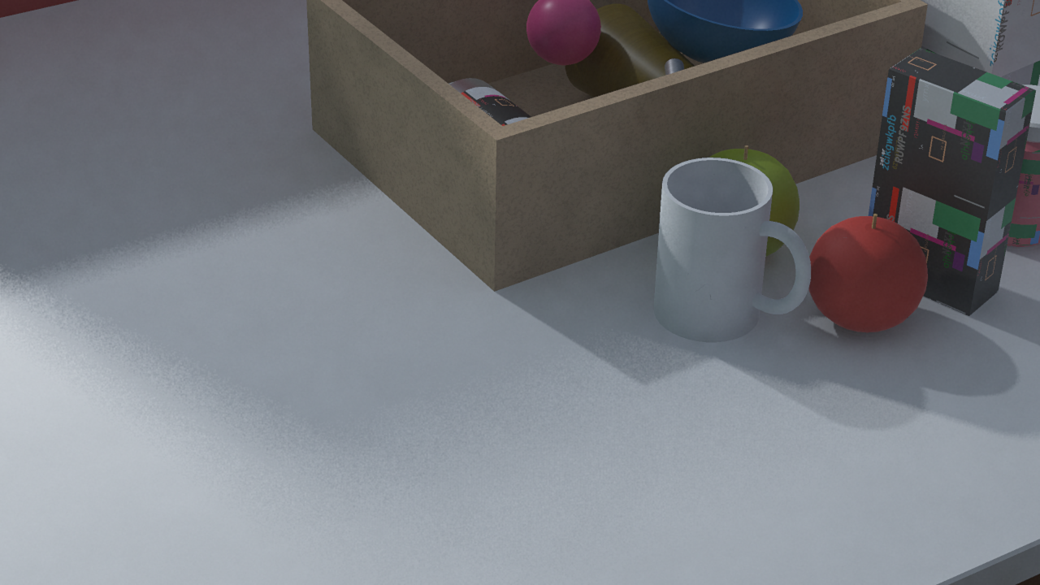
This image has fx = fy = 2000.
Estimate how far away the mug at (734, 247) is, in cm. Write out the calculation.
Actual size ~ 11.8 cm
Edge pixels: (728, 340), (741, 162)
Size in the image = sqrt((741 - 728)**2 + (340 - 162)**2) = 178 px
Depth = focal length * actual size / size in the image = 2000 * 11.8 / 178 = 132.6 cm
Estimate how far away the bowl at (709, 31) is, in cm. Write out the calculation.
Actual size ~ 10.1 cm
Edge pixels: (660, 31), (795, 31)
Size in the image = 795 - 660 = 135 px
Depth = focal length * actual size / size in the image = 2000 * 10.1 / 135 = 149.6 cm
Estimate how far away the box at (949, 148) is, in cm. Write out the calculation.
Actual size ~ 14.2 cm
Edge pixels: (927, 267), (965, 64)
Size in the image = sqrt((965 - 927)**2 + (267 - 64)**2) = 207 px
Depth = focal length * actual size / size in the image = 2000 * 14.2 / 207 = 137.2 cm
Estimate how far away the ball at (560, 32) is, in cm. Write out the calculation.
Actual size ~ 5.4 cm
Edge pixels: (527, 32), (600, 32)
Size in the image = 600 - 527 = 73 px
Depth = focal length * actual size / size in the image = 2000 * 5.4 / 73 = 147.9 cm
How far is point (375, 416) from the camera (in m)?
1.258
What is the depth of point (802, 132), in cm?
147.3
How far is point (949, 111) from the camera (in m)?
1.298
